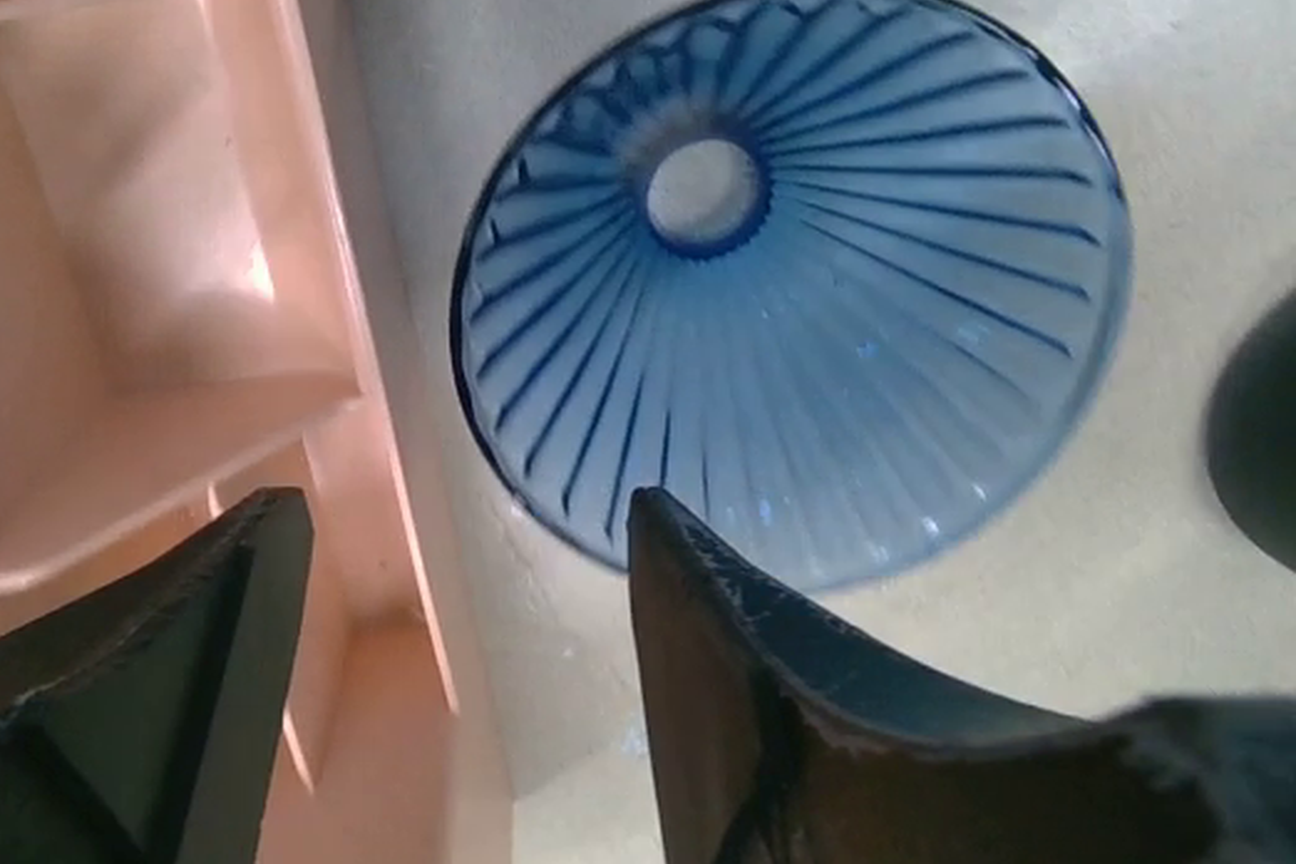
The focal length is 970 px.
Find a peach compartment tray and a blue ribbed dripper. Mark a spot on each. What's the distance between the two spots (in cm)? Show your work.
Peach compartment tray: at (80, 239), depth ≈ 18.9 cm
Blue ribbed dripper: at (793, 274), depth ≈ 19.7 cm
Difference across the image ≈ 14.2 cm
Depth difference = 19.7 − 18.9 = 0.8 cm
Total distance = √(difference across the image² + depth difference²) = √(14.2² + 0.8²) = 14.2 cm
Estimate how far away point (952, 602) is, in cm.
25.5
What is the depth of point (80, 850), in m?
0.068
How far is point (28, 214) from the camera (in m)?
0.178
